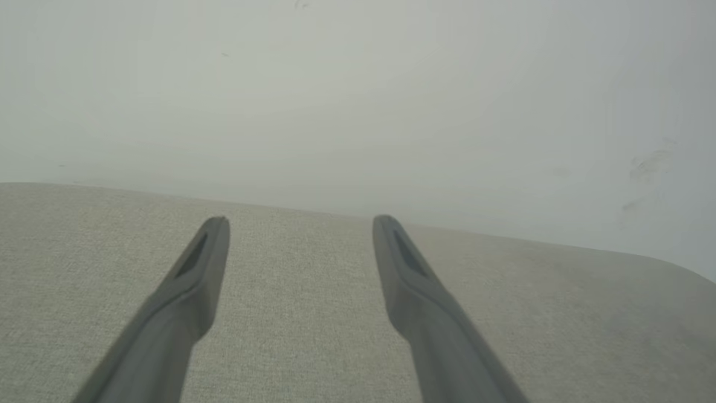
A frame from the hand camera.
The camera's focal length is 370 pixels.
measured depth of the spot at (166, 73) - 549 millimeters.
measured depth of the spot at (233, 136) - 610 millimeters.
measured depth of the spot at (139, 30) - 515 millimeters.
measured depth of the spot at (352, 307) - 318 millimeters.
measured depth of the spot at (445, 27) - 595 millimeters.
measured depth of the spot at (245, 195) - 663 millimeters.
the spot at (139, 30) distance from the spot at (233, 136) - 211 millimeters.
